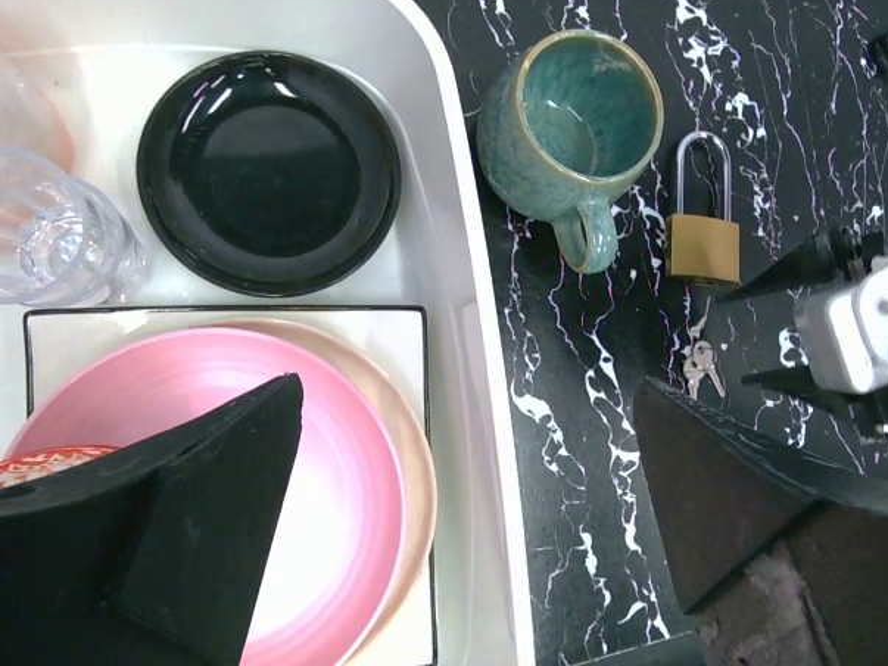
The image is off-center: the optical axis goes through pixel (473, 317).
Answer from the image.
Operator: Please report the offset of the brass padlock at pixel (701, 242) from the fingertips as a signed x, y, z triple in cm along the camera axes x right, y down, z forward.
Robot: (16.7, -7.4, 26.6)
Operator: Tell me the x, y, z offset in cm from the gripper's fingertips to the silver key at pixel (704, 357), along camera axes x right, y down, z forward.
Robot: (17.3, 1.0, 27.5)
